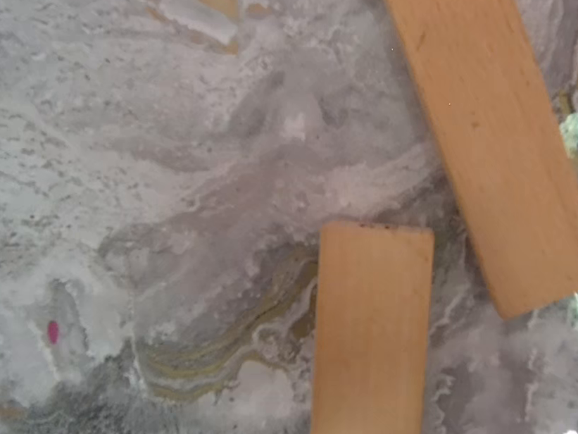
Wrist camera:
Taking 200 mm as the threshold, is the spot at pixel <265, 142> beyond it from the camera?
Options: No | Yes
No
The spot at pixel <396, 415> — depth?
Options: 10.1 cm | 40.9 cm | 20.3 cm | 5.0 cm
10.1 cm
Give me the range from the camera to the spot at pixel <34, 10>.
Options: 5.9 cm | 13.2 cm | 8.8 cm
13.2 cm
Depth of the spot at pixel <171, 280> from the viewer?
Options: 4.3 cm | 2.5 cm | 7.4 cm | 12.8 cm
12.8 cm
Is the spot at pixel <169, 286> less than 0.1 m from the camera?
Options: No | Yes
No
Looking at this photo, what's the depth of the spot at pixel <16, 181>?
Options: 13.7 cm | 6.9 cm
13.7 cm
